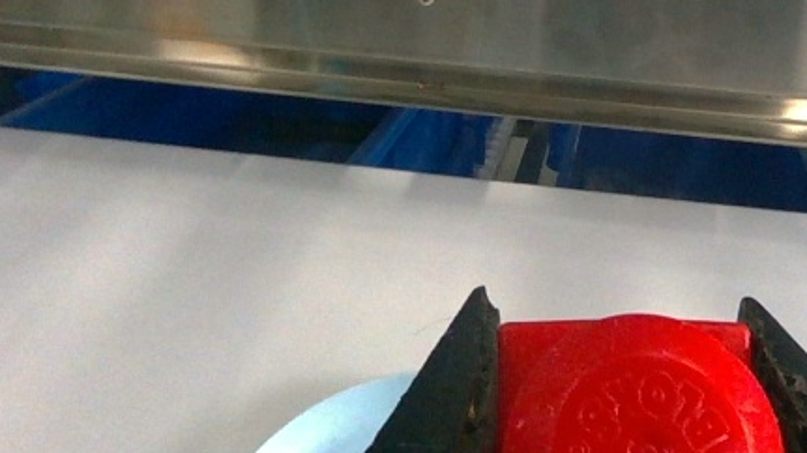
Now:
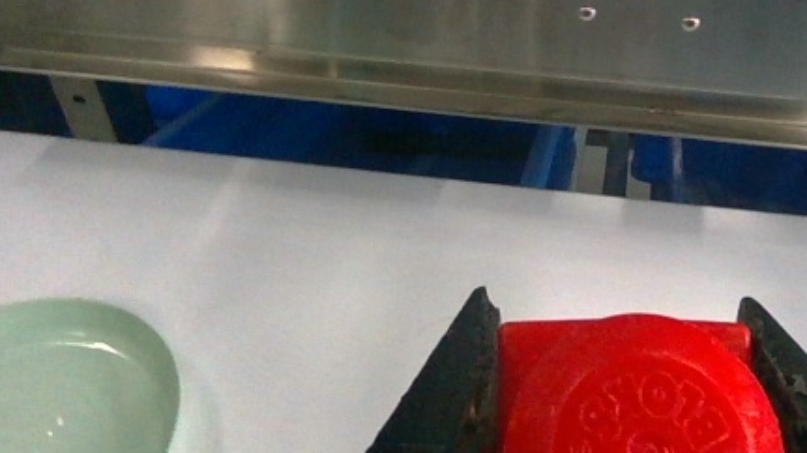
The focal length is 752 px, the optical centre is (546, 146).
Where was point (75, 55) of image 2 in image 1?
out of view
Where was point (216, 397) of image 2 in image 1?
out of view
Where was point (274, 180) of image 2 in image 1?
[82, 153]
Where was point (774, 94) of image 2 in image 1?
[515, 65]
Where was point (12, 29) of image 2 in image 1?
out of view
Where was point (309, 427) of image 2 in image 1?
[35, 377]
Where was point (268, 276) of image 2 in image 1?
[47, 240]
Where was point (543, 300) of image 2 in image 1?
[304, 264]
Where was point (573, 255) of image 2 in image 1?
[348, 223]
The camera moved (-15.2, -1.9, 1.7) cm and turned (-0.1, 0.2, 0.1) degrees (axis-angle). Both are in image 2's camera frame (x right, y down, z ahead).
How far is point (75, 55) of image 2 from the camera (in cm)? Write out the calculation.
Same point in image 1: out of view, so can't triangulate
Depth: about 48.9 cm
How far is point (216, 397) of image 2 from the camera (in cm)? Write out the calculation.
Same point in image 1: out of view, so can't triangulate
Depth: about 38.8 cm
